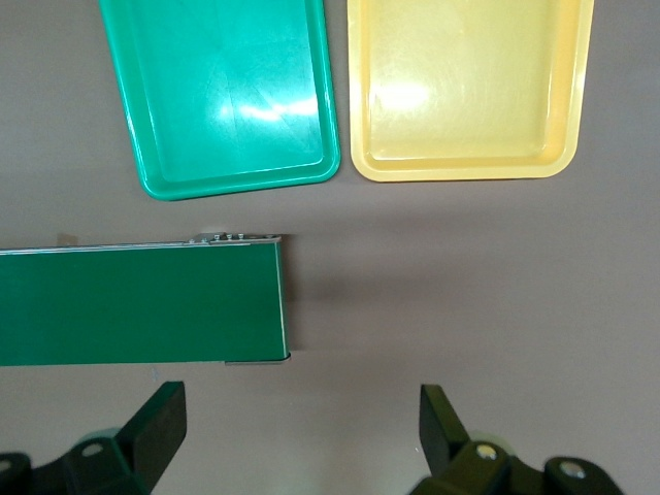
Prompt: If the camera were level and pointing due north, would the green tray at pixel <225, 83> be toward the west or east?
Response: west

Prompt: Seen through the back of a slide of this image, which side holds the yellow tray at pixel <466, 87>, left or right?
Response: left

Prompt: To push the green tray at pixel <225, 83> off the farther of the photo's left and right edges, which side of it do I poke, right or left?
Response: left

